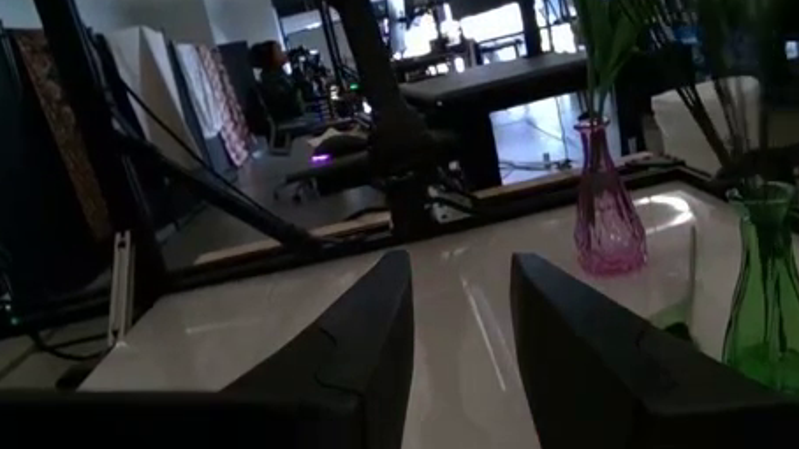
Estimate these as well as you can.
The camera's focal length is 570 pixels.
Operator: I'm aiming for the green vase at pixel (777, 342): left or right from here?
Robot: To center on the green vase at pixel (777, 342), the arm must translate right.
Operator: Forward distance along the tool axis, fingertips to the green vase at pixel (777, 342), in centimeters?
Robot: In the pointing direction, the distance still to close between the jaws and the green vase at pixel (777, 342) is 18.5 cm.
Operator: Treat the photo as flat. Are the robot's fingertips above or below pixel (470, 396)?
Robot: In the photo, the robot's fingertips are above pixel (470, 396).
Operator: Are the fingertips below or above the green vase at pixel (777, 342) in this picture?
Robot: In the picture, the fingertips are above the green vase at pixel (777, 342).
